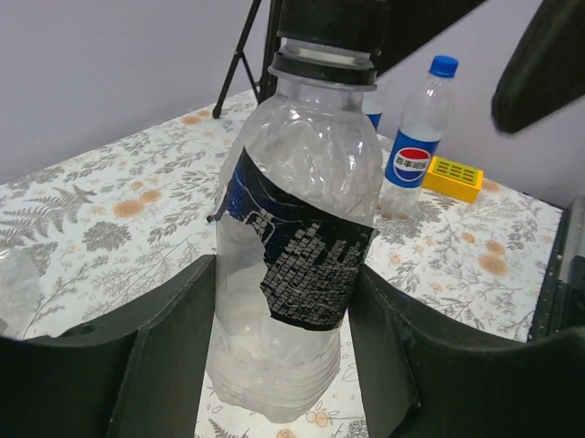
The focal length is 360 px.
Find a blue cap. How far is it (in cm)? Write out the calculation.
Location: (443, 67)
Opposite edges: (432, 63), (455, 70)
Size in the image = √((455 − 432)² + (70 − 63)²) = 24 px
Real size ≈ 2.8 cm
Depth = focal length × real size / size in the image = 360 × 2.8 / 24 = 42.0 cm
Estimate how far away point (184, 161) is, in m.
0.629
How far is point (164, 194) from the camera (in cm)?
55.5
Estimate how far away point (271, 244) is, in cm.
10.5
